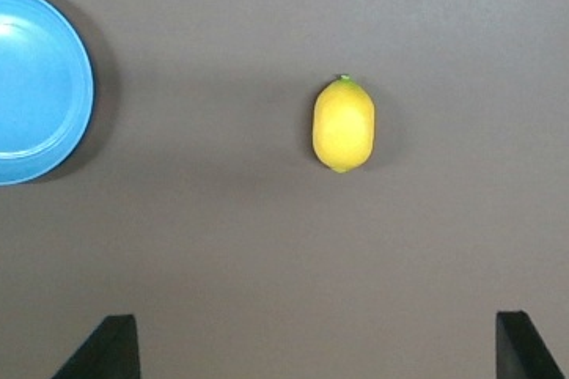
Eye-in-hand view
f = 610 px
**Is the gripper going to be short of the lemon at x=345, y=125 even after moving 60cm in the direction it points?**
nope

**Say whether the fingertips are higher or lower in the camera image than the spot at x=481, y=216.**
lower

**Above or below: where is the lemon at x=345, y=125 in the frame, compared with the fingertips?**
above

